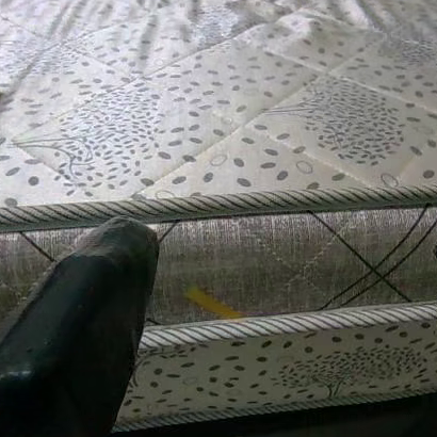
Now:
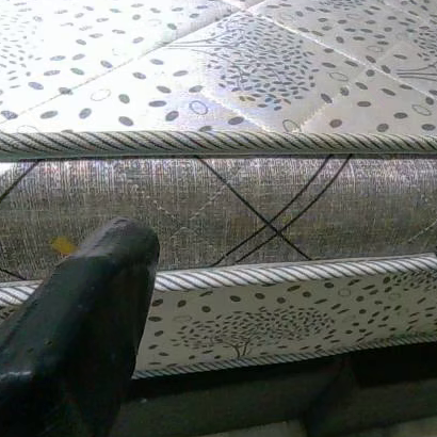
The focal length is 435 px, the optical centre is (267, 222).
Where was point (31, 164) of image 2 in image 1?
[171, 224]
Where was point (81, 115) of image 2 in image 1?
[205, 179]
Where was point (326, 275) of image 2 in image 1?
[425, 315]
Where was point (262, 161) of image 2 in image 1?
[367, 213]
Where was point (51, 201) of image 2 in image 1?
[188, 256]
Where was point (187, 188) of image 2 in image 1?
[302, 240]
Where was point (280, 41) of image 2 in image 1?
[365, 100]
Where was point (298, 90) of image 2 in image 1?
[390, 145]
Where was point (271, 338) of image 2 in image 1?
[363, 377]
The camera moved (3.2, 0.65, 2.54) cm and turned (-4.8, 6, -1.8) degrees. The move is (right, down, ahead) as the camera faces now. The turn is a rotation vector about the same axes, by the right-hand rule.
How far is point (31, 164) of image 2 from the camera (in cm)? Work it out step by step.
Same point in image 1: (171, 224)
Lens distortion: small
With the camera's turn undone = (171, 224) rotated by (4.8, -6, 1.8) degrees = (122, 183)
Shift in x = 122 - 31 = 91 px
Pixels from centre = 122 - 267 = -145 px
Depth = (focal length * move right - pixels from centre * move ahead) / shift = (435 * 3.2 - (-145) * 2.54) / 91 = (1392 - (-368.3)) / 91 = 1760.3 / 91 = 19.3 cm
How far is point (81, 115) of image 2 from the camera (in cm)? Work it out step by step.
Same point in image 1: (205, 179)
Lens distortion: small
With the camera's turn undone = (205, 179) rotated by (4.8, -6, 1.8) degrees = (159, 138)
Shift in x = 159 - 81 = 78 px
Pixels from centre = 159 - 267 = -108 px
Depth = (focal length * move right - pixels from centre * move ahead) / shift = (435 * 3.2 - (-108) * 2.54) / 78 = (1392 - (-274.32)) / 78 = 1666.32 / 78 = 21.4 cm
